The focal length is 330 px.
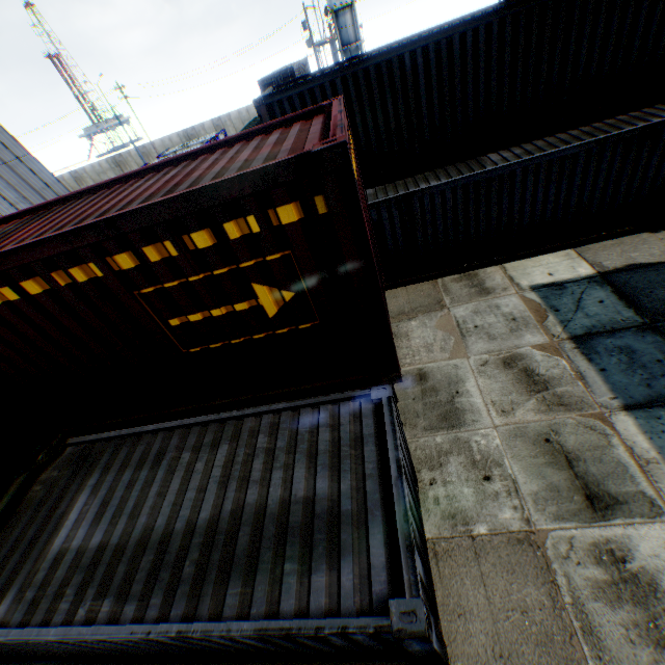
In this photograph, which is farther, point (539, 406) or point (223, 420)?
point (539, 406)

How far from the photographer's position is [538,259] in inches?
399

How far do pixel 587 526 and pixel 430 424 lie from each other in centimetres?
293

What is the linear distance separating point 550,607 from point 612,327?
6.02 meters

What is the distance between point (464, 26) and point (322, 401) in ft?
31.0

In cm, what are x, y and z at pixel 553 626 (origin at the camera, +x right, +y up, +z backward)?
(302, -401, -454)

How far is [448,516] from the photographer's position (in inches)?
230

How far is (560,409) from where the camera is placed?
6.64 metres

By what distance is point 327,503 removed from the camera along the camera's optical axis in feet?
12.2

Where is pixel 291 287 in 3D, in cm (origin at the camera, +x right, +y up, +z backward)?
(-44, 49, -357)

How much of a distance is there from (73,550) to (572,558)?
6.94 meters

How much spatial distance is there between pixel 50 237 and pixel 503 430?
25.0ft

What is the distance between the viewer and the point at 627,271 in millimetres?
8773

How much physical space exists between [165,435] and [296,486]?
2509mm

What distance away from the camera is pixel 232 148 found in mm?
4816

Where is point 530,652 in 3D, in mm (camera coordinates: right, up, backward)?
(2639, -4260, -4434)

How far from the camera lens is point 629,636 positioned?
4289mm

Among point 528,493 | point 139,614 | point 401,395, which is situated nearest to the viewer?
point 139,614

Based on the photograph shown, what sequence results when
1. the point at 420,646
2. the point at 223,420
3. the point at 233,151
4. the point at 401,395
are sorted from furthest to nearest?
1. the point at 401,395
2. the point at 223,420
3. the point at 233,151
4. the point at 420,646

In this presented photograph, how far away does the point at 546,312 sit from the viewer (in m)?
8.56

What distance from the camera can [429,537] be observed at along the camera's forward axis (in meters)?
5.70

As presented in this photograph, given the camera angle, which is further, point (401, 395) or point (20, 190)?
point (20, 190)

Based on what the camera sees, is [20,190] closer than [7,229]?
No
